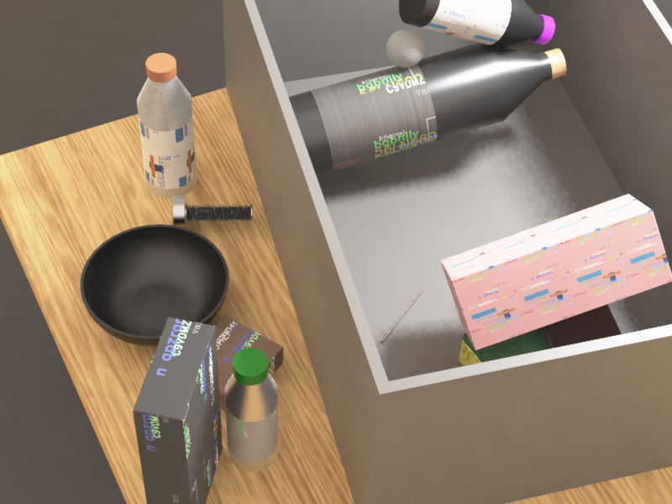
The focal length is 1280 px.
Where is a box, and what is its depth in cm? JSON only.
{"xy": [557, 270], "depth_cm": 116.3}
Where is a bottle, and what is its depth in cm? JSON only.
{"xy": [480, 20], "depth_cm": 130.0}
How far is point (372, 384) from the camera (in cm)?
98.3
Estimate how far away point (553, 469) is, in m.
1.13
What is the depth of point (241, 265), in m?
1.33
